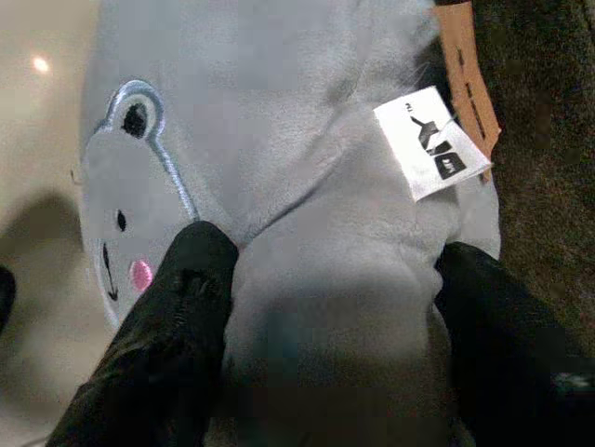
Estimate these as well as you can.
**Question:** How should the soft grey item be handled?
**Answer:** It should be gripped gently but securely by a thick fold of its fabric, without pulling on its tags.

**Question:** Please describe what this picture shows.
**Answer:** Two black gripper fingers are pressed against a soft grey plush item that has an embroidered animal face, a white label and an orange-brown tag.

**Question:** Has the white label @ (432, 140) got more than 1in of space between it and the camera? Return a boolean.
**Answer:** true

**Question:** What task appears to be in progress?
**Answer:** The gripper appears to be grasping a soft plush item.

**Question:** Compute the depth of the point at (125, 193) in camera coordinates. Give it in inches.
**Answer:** 4.6in

